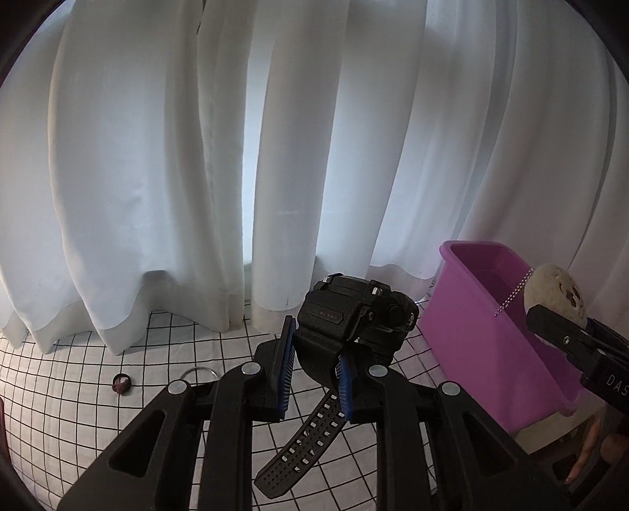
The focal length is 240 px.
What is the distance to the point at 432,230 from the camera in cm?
40.7

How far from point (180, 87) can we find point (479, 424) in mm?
306

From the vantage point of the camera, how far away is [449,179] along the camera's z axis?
13.76 inches

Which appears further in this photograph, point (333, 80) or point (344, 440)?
point (344, 440)

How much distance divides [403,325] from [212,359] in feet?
1.092

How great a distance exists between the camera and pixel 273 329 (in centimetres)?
39.1

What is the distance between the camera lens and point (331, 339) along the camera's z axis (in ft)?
0.325

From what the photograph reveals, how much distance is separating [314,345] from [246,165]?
0.846 ft

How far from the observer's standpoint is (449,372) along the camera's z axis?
0.348 meters

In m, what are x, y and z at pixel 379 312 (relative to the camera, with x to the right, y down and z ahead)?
(0.029, 0.022, 0.104)

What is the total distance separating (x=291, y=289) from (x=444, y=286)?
25.1 cm

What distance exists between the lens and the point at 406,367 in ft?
1.218

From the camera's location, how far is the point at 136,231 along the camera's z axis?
0.973 feet

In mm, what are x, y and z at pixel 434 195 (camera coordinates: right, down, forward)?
(213, -119, 377)

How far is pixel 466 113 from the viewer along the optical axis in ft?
0.918

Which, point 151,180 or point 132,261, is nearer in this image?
point 151,180

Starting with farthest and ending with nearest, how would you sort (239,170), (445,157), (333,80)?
1. (445,157)
2. (239,170)
3. (333,80)
